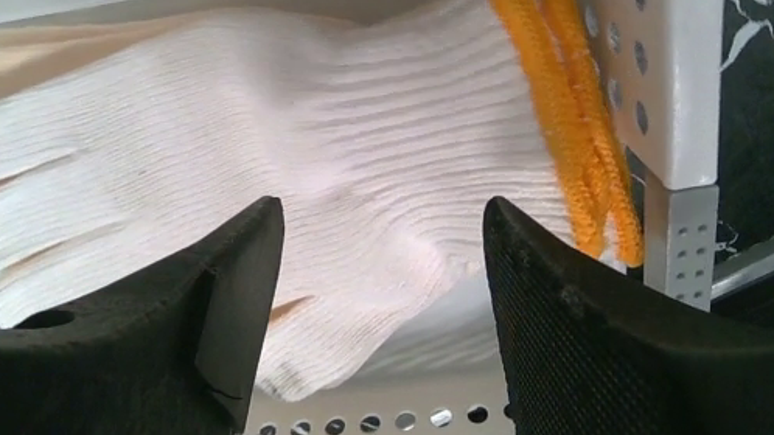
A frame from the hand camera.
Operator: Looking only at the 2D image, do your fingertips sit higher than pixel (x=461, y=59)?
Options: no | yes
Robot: no
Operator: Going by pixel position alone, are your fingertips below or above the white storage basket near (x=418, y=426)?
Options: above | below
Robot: above
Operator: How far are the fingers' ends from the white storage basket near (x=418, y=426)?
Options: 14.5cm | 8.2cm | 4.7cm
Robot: 14.5cm
